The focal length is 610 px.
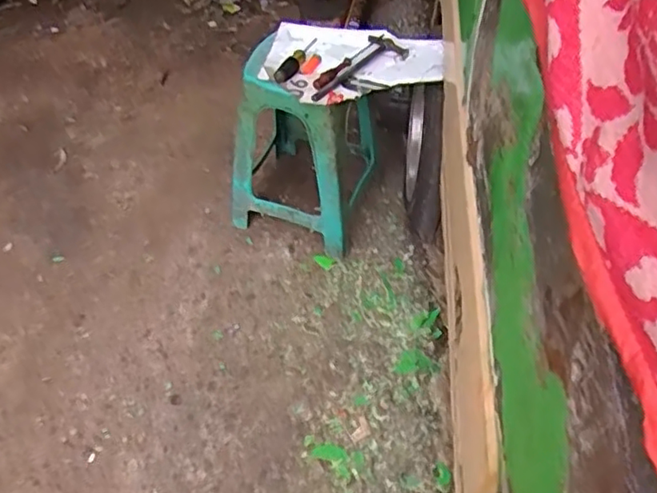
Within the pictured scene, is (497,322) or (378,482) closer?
(497,322)

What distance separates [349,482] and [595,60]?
3.262 feet

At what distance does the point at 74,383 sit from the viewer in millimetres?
1375

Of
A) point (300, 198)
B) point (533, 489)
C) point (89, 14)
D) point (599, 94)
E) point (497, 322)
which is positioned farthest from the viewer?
point (89, 14)

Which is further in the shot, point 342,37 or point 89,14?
point 89,14

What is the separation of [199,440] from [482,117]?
87.8 cm

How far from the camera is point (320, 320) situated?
1.467 metres

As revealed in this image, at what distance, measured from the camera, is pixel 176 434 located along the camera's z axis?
1.300 m

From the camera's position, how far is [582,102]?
0.483 metres

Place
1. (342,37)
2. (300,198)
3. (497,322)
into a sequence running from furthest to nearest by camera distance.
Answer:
1. (300,198)
2. (342,37)
3. (497,322)

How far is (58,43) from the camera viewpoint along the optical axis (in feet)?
7.251

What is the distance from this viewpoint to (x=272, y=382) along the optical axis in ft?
4.510

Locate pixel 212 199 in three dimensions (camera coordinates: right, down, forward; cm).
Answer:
(-32.0, -12.9, 169.1)

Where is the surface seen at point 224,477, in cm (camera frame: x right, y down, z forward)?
(-21.1, 46.9, 124.5)

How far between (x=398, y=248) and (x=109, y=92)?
3.920 ft

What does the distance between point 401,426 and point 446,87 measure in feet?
2.323

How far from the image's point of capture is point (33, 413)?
133.4 cm

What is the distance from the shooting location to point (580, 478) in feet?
1.397

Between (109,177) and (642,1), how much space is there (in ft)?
5.117

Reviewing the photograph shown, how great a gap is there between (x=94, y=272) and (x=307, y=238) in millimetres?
554

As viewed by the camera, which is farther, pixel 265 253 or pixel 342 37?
pixel 265 253

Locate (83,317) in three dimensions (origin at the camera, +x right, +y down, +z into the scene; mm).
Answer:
(-586, 170, 1468)

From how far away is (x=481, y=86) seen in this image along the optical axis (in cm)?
86.7
